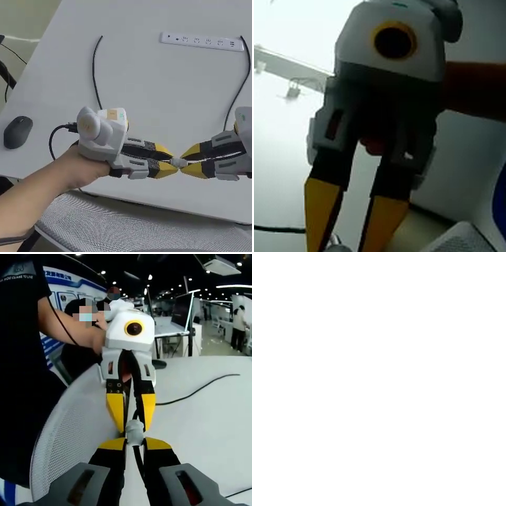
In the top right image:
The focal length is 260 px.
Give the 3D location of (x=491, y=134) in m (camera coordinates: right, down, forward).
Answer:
(1.094, 0.055, 2.374)

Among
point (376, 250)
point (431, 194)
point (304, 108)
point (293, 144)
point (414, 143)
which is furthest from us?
point (431, 194)

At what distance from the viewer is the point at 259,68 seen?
6.113 ft

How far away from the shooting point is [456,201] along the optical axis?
8.263 feet

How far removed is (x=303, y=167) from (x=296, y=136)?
0.231 m

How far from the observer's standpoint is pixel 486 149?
2.400 meters

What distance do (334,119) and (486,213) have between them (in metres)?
2.395

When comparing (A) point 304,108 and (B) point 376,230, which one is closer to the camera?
(B) point 376,230

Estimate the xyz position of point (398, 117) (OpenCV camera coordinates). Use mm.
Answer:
(13, -6, 184)

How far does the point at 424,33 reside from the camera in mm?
157

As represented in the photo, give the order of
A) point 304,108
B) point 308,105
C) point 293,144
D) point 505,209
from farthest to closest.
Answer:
point 505,209 > point 308,105 > point 304,108 > point 293,144

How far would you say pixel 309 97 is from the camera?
1.646m

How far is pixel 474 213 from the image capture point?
2410 mm

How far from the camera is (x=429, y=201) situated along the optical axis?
8.410ft

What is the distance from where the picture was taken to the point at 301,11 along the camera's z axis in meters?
2.498

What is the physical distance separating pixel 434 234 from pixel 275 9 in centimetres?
285.2

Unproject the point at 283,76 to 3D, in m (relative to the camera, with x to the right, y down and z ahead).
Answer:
(-0.977, -0.527, 2.519)

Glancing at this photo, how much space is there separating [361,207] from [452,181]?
2136 millimetres

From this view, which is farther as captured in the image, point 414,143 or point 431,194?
point 431,194

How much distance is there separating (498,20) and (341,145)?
263.6 cm

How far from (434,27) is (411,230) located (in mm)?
2294

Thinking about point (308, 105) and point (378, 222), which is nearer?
point (378, 222)

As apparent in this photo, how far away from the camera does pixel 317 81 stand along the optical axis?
2452 millimetres
